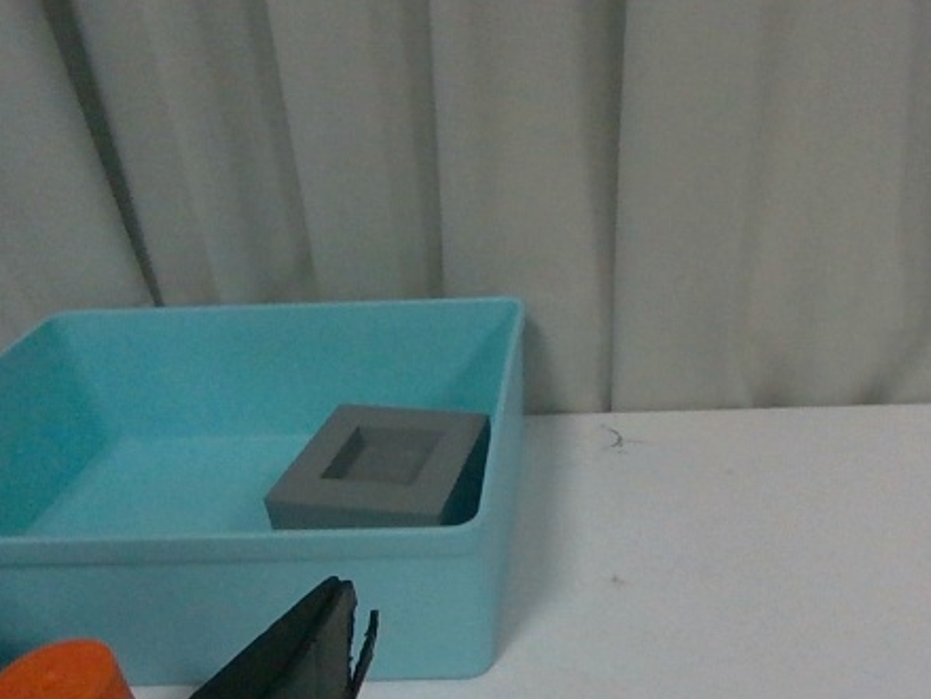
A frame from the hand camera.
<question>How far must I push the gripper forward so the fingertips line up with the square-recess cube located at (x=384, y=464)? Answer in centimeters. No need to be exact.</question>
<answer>Close to 30cm.</answer>
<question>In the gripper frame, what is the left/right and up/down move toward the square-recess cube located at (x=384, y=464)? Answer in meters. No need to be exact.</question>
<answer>The gripper should go 0.12m left and 0.19m down.</answer>
